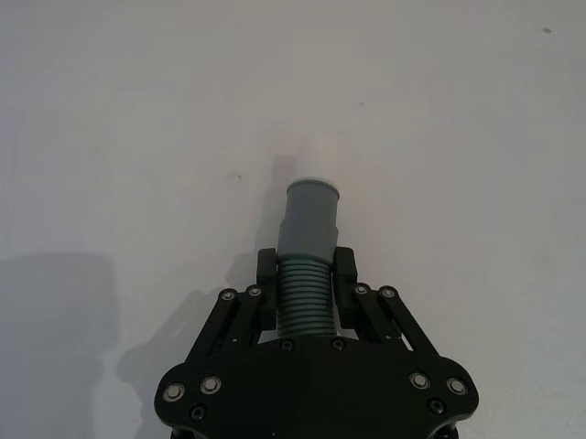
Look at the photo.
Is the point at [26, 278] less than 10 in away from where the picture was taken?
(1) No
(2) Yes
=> (2) Yes
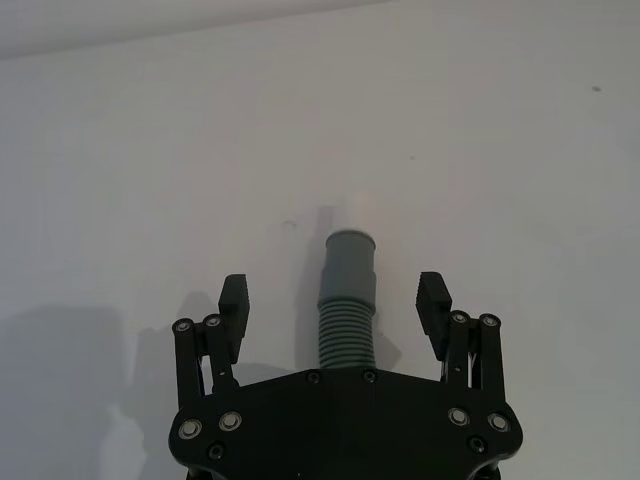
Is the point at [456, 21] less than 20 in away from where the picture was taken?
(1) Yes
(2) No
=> (1) Yes
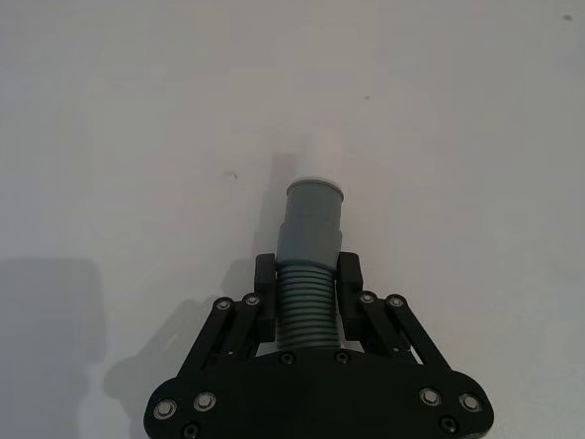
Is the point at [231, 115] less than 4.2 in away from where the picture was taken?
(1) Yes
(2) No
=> (2) No
